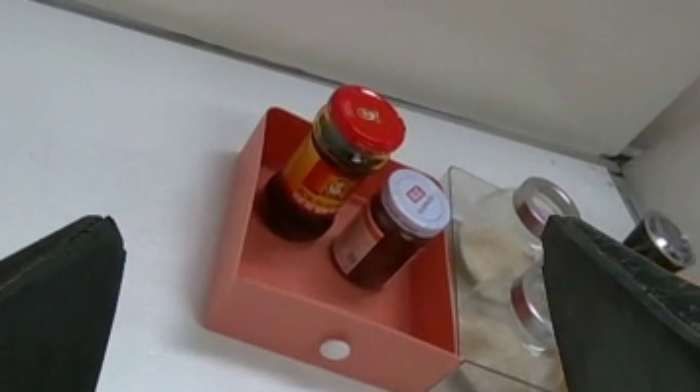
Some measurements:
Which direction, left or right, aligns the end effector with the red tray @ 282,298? left
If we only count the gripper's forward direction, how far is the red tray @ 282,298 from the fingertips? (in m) approximately 0.169 m
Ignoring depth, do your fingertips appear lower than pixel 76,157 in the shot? yes
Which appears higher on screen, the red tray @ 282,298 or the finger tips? the finger tips
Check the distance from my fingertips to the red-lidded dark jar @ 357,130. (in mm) approximately 421 mm
